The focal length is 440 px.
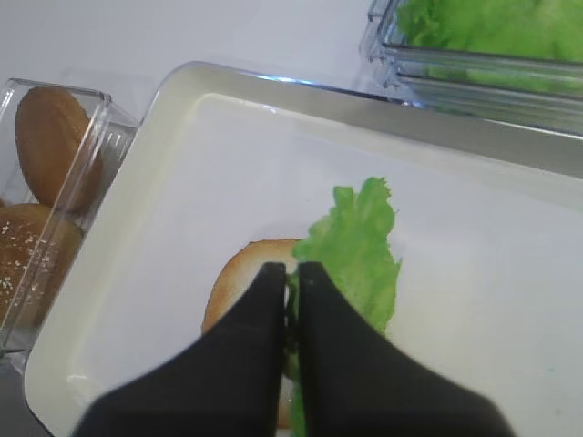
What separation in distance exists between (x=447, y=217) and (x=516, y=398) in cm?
8.4

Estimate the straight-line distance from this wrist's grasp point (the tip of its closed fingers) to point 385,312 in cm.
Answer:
4.1

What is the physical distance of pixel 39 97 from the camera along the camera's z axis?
324 mm

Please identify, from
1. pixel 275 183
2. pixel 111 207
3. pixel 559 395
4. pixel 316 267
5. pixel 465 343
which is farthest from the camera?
pixel 111 207

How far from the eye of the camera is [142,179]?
12.59 inches

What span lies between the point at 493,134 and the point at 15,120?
34.1 cm

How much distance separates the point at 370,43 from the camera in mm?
195

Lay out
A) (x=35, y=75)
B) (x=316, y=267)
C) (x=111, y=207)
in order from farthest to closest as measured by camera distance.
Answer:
(x=35, y=75) > (x=111, y=207) > (x=316, y=267)

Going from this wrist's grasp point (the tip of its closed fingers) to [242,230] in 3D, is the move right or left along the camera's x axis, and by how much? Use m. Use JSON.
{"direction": "left", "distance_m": 0.032}

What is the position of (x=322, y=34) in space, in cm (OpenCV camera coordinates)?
(1.9, -11.5, 30.0)

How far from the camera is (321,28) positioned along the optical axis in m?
0.302

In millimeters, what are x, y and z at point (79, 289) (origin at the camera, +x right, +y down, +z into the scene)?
(-147, 59, 308)

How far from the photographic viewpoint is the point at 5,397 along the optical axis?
1.080 ft

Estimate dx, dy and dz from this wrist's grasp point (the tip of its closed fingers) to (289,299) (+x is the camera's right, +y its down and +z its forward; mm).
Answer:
(-1, 2, 3)

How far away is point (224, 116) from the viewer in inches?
12.44

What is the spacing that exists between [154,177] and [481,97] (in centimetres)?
22.6

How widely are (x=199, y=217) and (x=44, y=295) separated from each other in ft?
0.393

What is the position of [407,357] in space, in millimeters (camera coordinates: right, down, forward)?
(18, 25, 72)

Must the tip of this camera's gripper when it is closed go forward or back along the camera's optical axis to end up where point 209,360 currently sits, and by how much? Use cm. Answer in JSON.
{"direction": "back", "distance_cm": 5.3}

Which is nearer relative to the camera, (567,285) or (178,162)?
(567,285)

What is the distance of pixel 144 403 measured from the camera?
0.054m

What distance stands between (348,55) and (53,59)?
32.4 cm

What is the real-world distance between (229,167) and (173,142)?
0.185 feet

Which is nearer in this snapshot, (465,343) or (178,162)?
(465,343)

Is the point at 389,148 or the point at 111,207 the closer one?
the point at 389,148

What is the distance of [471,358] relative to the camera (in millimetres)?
200

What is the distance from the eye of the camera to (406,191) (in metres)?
0.237
